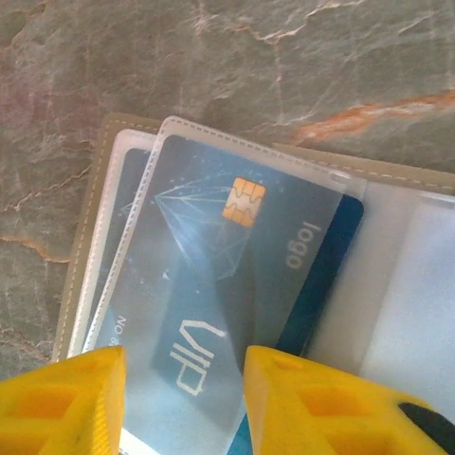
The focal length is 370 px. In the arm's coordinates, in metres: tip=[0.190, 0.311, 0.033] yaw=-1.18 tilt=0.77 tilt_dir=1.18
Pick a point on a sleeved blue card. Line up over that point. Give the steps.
Sleeved blue card: at (184, 403)
Spot straight below the gripper: (203, 356)
Gap right in the image ~ -0.007 m
Gap up in the image ~ -0.014 m
Image right, in the arm's axes = (cos(yaw), sin(yaw)) = (cos(-1.18), sin(-1.18)) = (0.381, -0.925)
Image up, in the arm's axes = (-sin(yaw), cos(yaw)) = (0.925, 0.381)
Move = gap right * image right + gap up * image up = -0.007 * (0.381, -0.925) + (-0.014) * (0.925, 0.381) = (-0.016, 0.001) m
New position = tip + move = (0.190, 0.311) + (-0.016, 0.001) = (0.174, 0.312) m
Length of the move = sqrt((-0.016)**2 + 0.001**2) = 0.016 m
Lined up before the move (within 0.02 m)? 0.016 < 0.02, so yes
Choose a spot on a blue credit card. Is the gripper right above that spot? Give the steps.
Blue credit card: at (258, 257)
Spot straight below the gripper: (203, 356)
Gap right in the image ~ 0.016 m
Gap up in the image ~ 0.027 m
Image right, in the arm's axes = (cos(yaw), sin(yaw)) = (cos(-1.18), sin(-1.18)) = (0.381, -0.925)
Image up, in the arm's axes = (-sin(yaw), cos(yaw)) = (0.925, 0.381)
Move = gap right * image right + gap up * image up = 0.016 * (0.381, -0.925) + 0.027 * (0.925, 0.381) = (0.031, -0.005) m
New position = tip + move = (0.190, 0.311) + (0.031, -0.005) = (0.221, 0.306) m
Length of the move = sqrt(0.031**2 + (-0.005)**2) = 0.031 m
Lined up (within 0.02 m)? 0.031 >= 0.02, so no
